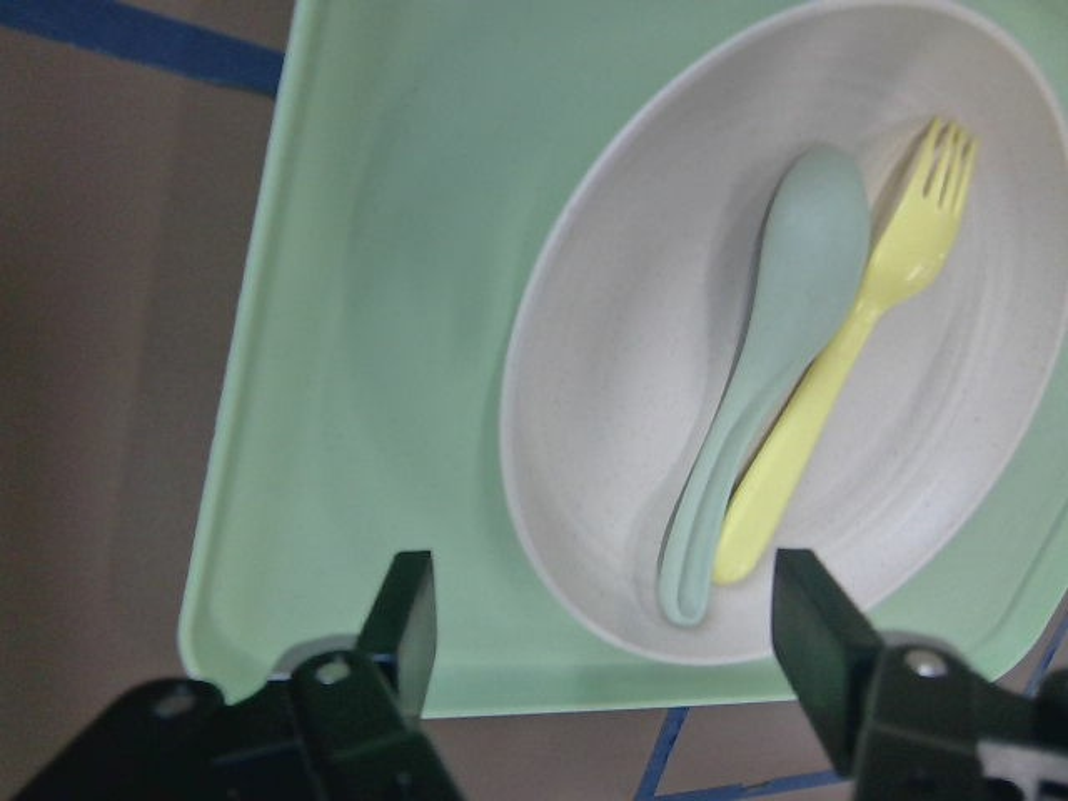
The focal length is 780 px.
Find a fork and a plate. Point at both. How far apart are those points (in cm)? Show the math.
Fork: at (906, 259), depth ≈ 23.4 cm
Plate: at (636, 301), depth ≈ 21.9 cm
Gap in the image plane ≈ 8.4 cm
Depth gap = 23.4 − 21.9 = 1.5 cm
Distance = √(gap in the image plane² + depth gap²) = √(8.4² + 1.5²) = 8.5 cm
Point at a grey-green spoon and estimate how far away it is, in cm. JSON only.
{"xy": [818, 229], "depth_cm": 22.0}
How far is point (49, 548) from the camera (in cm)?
18.2
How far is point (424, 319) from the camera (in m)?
0.20
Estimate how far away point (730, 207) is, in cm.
22.0
